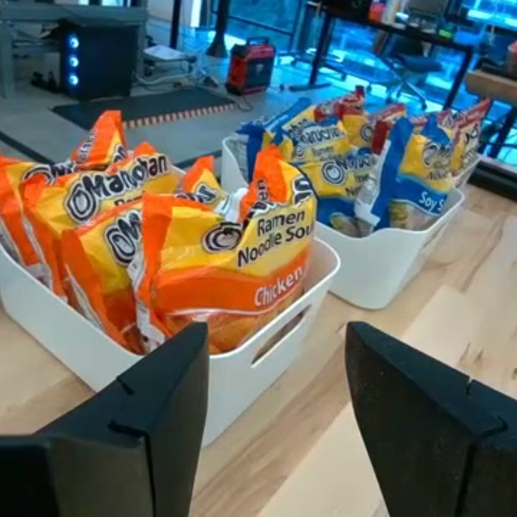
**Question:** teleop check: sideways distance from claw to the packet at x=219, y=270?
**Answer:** Left 1.7 centimetres.

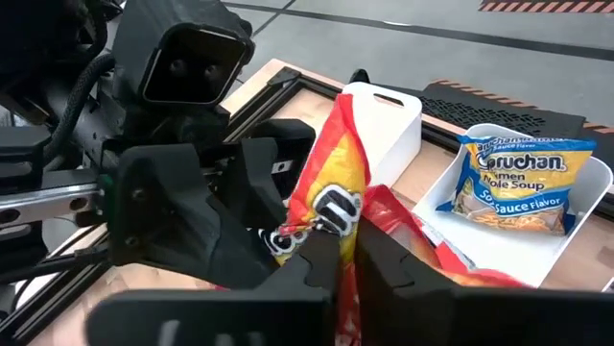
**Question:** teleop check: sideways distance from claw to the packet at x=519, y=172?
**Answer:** Right 20.1 centimetres.

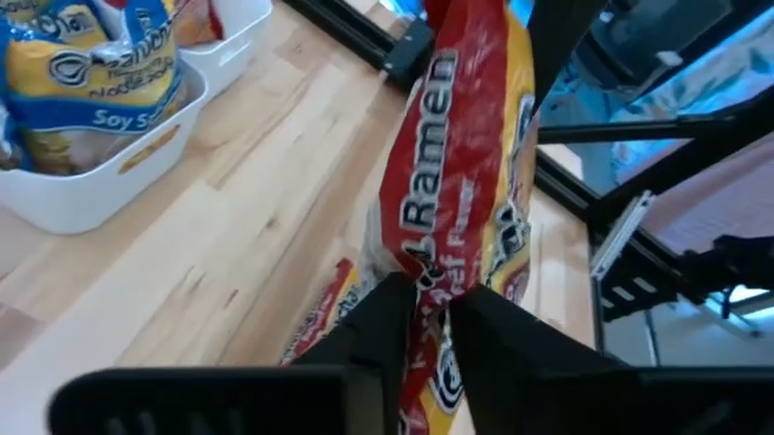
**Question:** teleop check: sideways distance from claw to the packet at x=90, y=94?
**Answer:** Left 17.3 centimetres.

